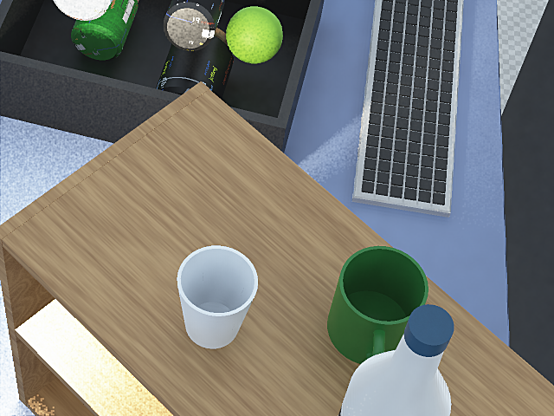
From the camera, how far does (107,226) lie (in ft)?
3.949

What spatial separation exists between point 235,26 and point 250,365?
670 mm

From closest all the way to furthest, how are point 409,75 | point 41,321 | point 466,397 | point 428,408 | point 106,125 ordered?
point 428,408
point 466,397
point 41,321
point 106,125
point 409,75

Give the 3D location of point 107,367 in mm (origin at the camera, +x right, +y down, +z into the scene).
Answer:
(-174, 164, 1323)

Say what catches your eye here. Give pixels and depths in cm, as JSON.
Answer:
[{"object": "keyboard", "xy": [410, 107], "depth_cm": 177.7}, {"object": "cup", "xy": [215, 292], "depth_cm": 115.6}]

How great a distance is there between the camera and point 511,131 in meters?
2.345

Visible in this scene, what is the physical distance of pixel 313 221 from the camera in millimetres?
1230

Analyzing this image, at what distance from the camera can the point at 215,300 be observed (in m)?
1.165

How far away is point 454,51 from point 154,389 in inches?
35.05

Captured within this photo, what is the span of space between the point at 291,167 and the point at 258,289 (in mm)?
142

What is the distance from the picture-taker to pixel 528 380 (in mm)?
1160

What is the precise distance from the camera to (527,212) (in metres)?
2.154

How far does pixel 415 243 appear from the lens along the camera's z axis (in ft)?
5.486

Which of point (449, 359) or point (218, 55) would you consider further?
point (218, 55)

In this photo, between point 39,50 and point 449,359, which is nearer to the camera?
point 449,359

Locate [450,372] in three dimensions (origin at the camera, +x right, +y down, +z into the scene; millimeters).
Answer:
(156, 148, 1157)

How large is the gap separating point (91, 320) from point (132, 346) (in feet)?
0.149

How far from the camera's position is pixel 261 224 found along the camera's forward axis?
1.223 m
